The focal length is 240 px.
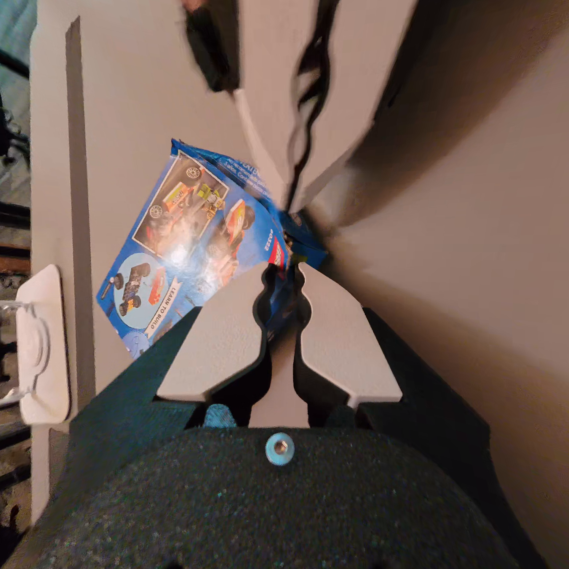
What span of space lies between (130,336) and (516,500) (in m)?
0.251

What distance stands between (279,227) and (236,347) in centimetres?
8.0

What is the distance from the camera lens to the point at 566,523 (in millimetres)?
106

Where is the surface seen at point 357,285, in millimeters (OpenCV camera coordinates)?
(47, 1, 154)

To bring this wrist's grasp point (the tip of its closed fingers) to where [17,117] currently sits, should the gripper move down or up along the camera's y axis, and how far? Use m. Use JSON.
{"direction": "up", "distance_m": 1.729}

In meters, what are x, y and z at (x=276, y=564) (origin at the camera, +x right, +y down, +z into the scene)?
(-0.001, 0.042, 0.036)

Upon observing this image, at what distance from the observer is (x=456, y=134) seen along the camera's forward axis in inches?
5.18

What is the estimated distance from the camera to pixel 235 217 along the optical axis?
15.5cm

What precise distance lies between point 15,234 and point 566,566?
12.103 ft

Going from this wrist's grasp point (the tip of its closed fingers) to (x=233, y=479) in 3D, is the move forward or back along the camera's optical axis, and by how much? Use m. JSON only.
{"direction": "back", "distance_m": 0.099}

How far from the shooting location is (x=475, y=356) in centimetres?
12.4

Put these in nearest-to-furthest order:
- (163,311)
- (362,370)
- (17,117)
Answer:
1. (362,370)
2. (163,311)
3. (17,117)

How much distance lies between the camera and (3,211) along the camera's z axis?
1046 millimetres

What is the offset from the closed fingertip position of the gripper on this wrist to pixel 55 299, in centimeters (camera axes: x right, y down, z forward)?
(-33.4, 3.1, 20.5)

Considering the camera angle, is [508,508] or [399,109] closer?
[508,508]

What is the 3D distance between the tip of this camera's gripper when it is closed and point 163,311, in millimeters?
97

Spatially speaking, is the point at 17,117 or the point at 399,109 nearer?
the point at 399,109

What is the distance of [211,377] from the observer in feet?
0.220

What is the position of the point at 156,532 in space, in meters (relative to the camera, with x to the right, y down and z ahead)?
(-0.021, 0.040, 0.038)

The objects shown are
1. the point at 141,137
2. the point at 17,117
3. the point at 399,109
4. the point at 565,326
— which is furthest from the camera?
the point at 17,117

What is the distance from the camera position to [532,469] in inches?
4.41

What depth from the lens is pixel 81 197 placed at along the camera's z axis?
0.329 meters

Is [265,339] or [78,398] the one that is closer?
[265,339]

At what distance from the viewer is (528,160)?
0.385 feet

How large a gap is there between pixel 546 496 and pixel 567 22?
0.725 ft

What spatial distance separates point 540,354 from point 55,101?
644 mm

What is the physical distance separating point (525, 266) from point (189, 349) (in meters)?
0.156
